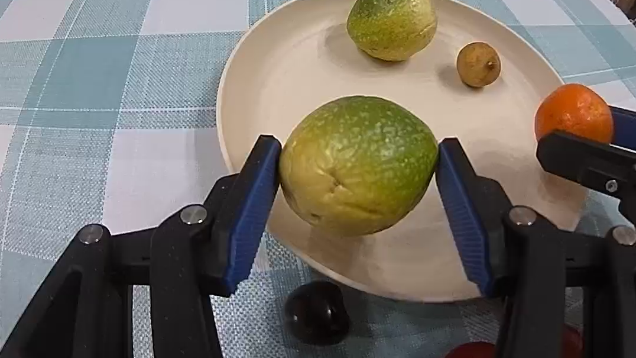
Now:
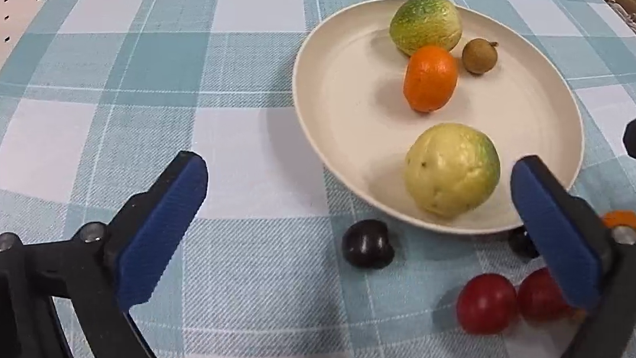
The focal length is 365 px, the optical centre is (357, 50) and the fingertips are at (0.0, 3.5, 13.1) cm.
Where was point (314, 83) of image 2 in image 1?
[251, 94]
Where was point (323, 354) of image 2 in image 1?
out of view
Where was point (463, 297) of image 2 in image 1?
out of view
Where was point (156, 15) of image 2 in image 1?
[84, 17]
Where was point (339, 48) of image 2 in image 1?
[285, 49]
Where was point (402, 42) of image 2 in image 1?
[362, 40]
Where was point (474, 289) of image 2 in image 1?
out of view
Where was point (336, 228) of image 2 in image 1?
[278, 287]
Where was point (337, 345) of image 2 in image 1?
out of view
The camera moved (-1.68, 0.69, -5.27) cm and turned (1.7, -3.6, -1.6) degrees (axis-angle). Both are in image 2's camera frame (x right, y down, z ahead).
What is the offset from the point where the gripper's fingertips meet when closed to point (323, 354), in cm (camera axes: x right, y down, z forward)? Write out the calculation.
Match in image 1: out of view, so can't triangulate
Estimated depth ≈ 12.6 cm
Right of the camera ≈ -1.6 cm
Down from the camera ≈ 14.3 cm
From the fingertips = (right, down, depth) − fingertips = (-1.6, 14.3, 12.6) − (0.0, 3.5, 13.1) = (-1.6, 10.8, -0.5) cm
Between the fingers? no
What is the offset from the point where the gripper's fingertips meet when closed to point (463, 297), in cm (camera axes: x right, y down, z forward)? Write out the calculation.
Match in image 1: out of view, so can't triangulate
Estimated depth ≈ 14.2 cm
Right of the camera ≈ 5.2 cm
Down from the camera ≈ 12.0 cm
From the fingertips = (right, down, depth) − fingertips = (5.2, 12.0, 14.2) − (0.0, 3.5, 13.1) = (5.2, 8.5, 1.1) cm
Between the fingers? no
